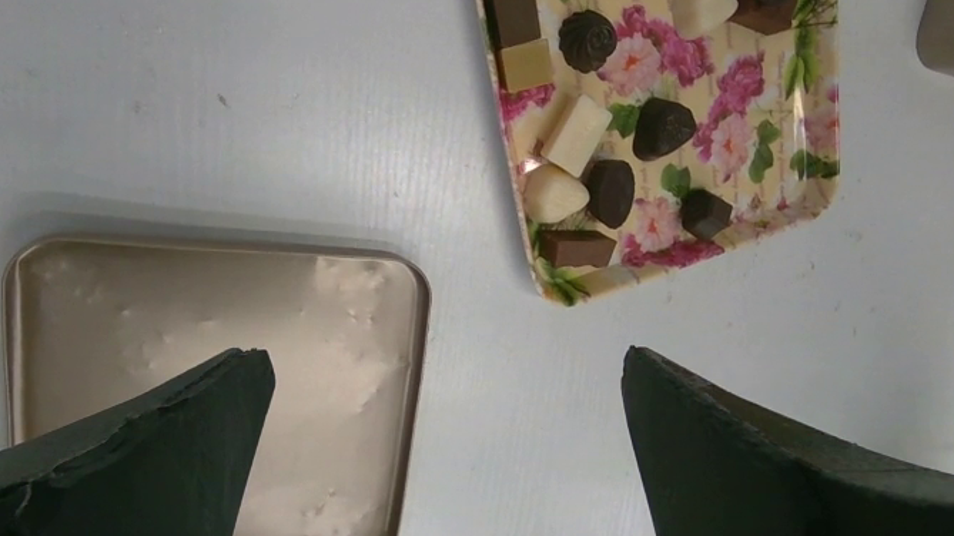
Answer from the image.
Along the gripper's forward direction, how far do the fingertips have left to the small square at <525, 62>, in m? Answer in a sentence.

The approach depth from the fingertips to the small square at <525, 62> is about 0.184 m.

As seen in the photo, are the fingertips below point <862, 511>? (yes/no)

No.

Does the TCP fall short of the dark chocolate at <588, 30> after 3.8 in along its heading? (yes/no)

Yes

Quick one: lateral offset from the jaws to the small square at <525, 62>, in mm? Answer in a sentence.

The left/right gap between the gripper fingers and the small square at <525, 62> measures 37 mm right.

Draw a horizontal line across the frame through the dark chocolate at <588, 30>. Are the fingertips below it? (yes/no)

Yes.

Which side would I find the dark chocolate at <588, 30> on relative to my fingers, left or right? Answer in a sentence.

Aligning the TCP with the dark chocolate at <588, 30> requires a shift to the right.

